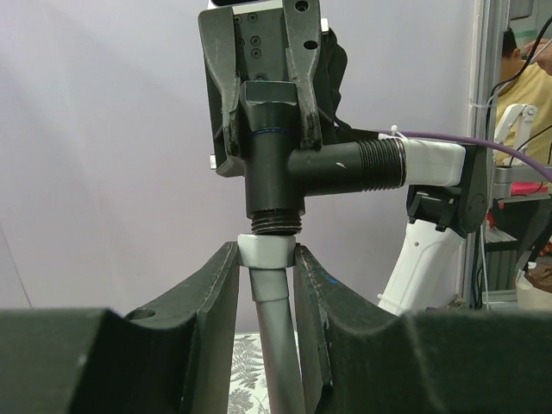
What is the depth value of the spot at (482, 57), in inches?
24.2 in.

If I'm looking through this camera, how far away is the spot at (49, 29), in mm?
632 mm.

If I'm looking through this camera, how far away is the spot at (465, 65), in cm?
63.7 cm.

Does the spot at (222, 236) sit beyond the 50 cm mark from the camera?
Yes.

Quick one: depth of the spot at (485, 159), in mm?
449 mm.

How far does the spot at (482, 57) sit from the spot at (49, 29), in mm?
810 mm.

